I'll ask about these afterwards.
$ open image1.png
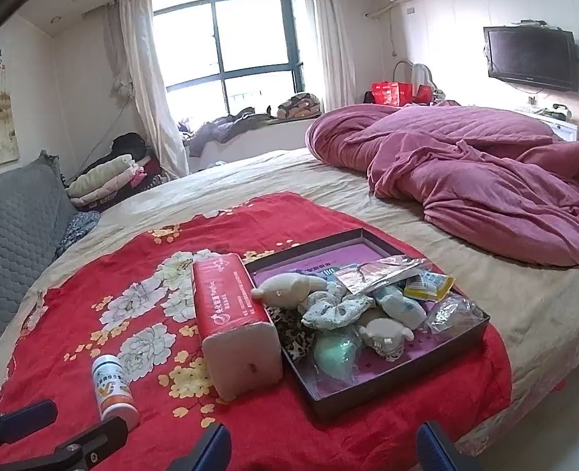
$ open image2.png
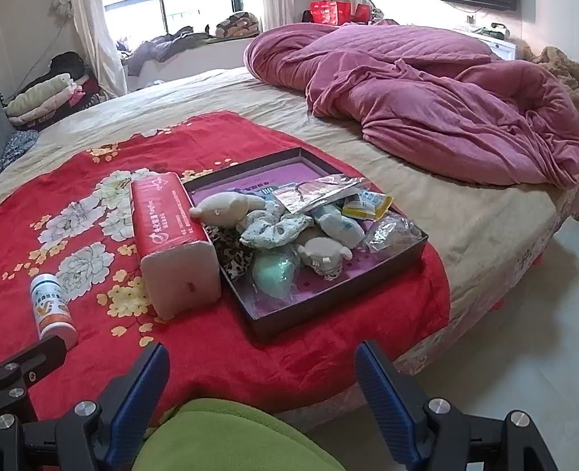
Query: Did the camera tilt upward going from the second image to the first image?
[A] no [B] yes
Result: B
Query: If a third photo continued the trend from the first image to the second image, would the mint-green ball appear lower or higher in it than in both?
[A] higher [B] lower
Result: A
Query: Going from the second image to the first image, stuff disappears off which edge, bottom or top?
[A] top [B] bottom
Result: B
